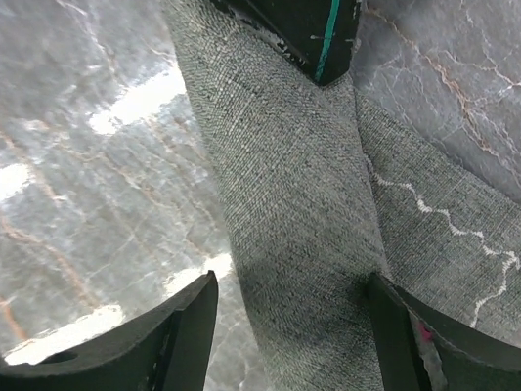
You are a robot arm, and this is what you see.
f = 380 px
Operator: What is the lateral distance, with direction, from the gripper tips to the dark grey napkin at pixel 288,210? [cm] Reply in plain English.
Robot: The side-to-side move that centers the gripper on the dark grey napkin at pixel 288,210 is 0.1 centimeters to the left.
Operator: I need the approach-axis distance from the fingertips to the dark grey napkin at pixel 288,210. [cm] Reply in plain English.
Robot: Along the gripper's pointing direction, the dark grey napkin at pixel 288,210 lies ahead of the fingertips by 1.7 centimeters.
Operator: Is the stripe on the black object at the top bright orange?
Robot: No, the stripe on that black object is teal.
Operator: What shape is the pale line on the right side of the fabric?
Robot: It is a wavy, zigzagging line.
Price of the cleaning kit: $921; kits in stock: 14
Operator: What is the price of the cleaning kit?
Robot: $921
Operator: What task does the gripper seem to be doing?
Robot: It seems to be handling or folding a piece of cloth.
